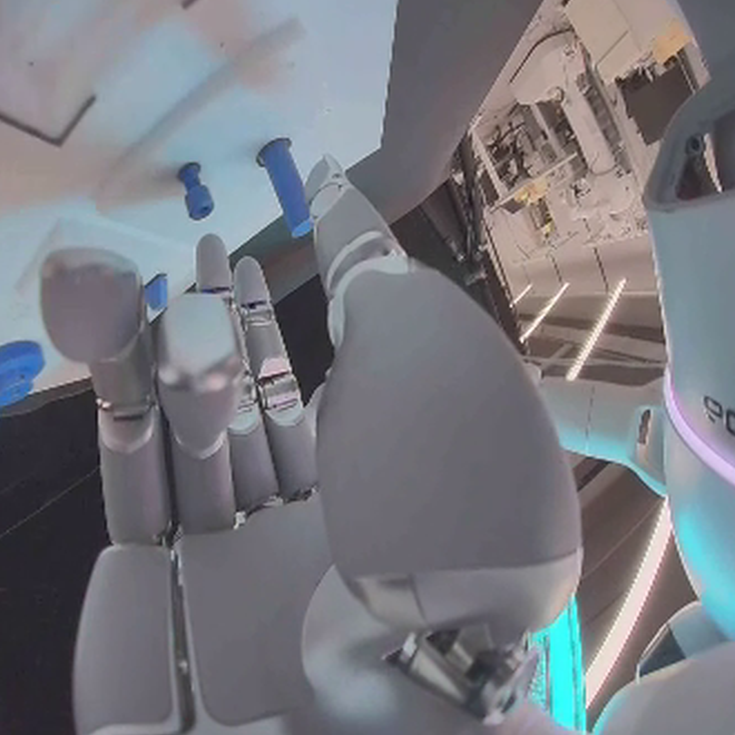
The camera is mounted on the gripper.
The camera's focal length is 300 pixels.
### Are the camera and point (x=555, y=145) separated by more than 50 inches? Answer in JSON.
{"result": true}

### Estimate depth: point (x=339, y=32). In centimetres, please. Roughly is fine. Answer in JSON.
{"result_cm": 10}

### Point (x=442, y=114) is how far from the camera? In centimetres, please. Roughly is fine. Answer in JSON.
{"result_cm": 26}

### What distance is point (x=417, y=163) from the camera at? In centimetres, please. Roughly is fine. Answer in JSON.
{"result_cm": 36}

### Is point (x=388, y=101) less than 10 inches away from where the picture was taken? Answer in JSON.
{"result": true}

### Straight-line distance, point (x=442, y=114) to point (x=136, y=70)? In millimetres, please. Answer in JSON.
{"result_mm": 282}

